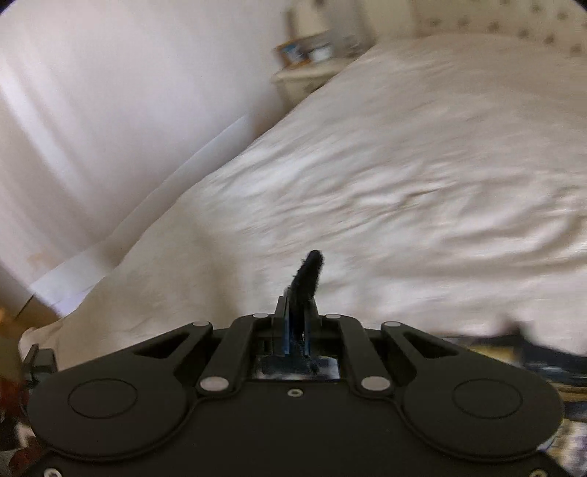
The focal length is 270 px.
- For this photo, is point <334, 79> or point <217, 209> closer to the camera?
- point <217, 209>
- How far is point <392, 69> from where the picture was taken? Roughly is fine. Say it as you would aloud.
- eighty-two centimetres
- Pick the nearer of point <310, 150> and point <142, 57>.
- point <310, 150>
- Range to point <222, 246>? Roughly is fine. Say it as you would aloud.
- forty-seven centimetres
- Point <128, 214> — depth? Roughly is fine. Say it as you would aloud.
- one hundred six centimetres
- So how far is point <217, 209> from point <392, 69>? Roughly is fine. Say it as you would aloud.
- eighty-two centimetres
